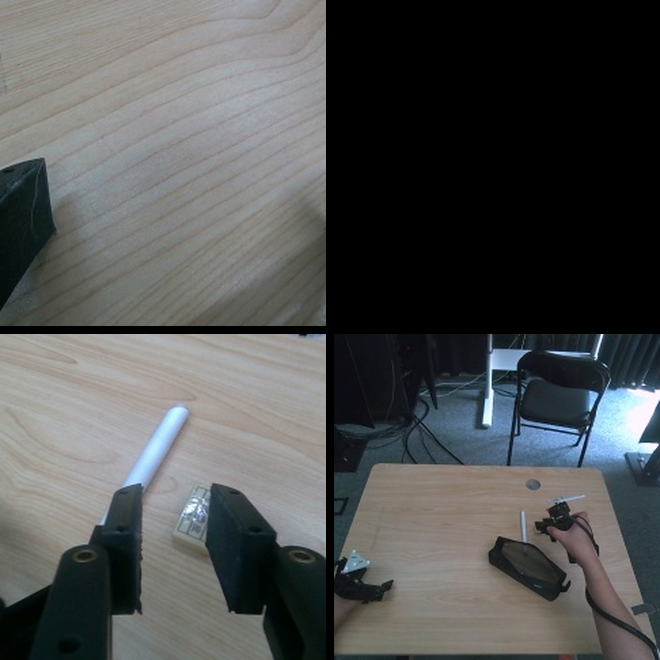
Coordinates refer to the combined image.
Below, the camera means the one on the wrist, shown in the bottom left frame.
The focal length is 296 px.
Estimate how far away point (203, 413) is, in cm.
19.1
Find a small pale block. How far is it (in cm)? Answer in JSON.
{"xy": [192, 520], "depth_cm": 15.2}
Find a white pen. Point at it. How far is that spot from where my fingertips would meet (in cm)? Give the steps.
Where the fingertips would meet: pixel (169, 513), depth: about 11.2 cm
White pen: pixel (154, 456), depth: about 17.2 cm
Ahead = object depth - fingertip depth = 17.2 - 11.2 = 6.0 cm
Right of the fingertips: about -0.4 cm
Down from the fingertips: about -3.0 cm
Straight-line distance = sqrt(ahead^2 + right^2 + down^2) = sqrt(6.0^2 + (-0.4)^2 + (-3.0)^2) = 6.7 cm
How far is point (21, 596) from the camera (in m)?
0.160
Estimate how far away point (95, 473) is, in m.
0.184
